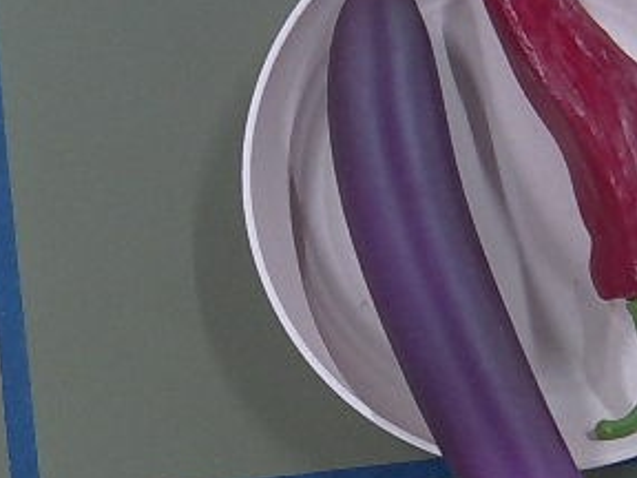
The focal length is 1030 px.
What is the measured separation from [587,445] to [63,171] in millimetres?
211

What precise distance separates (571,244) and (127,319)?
163mm

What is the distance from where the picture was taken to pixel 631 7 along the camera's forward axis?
0.372 metres

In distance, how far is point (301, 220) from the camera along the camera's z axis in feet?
1.202

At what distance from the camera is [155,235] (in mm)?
377

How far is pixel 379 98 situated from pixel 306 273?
67 millimetres

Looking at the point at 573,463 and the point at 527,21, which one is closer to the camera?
the point at 573,463

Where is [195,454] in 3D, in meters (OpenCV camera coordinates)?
(-0.044, 0.078, 0.366)

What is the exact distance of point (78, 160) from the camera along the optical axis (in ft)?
1.248

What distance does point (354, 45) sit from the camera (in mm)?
349

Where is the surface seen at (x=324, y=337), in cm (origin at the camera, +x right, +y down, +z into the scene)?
(0.2, 3.4, 35.3)

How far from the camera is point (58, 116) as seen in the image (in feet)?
1.255

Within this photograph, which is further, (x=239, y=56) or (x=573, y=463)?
(x=239, y=56)

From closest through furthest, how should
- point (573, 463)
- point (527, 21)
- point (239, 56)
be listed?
point (573, 463), point (527, 21), point (239, 56)

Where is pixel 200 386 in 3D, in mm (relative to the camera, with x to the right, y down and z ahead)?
(-43, 53, 370)

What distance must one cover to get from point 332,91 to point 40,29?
0.115 m

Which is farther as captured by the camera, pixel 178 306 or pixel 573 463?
pixel 178 306

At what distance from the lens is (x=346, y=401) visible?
33.9 centimetres

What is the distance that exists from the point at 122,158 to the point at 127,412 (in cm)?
9.2

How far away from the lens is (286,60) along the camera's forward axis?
1.192ft

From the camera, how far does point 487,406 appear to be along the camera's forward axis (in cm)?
31.3

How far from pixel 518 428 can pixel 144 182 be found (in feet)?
0.533

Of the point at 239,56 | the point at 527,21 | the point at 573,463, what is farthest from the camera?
the point at 239,56
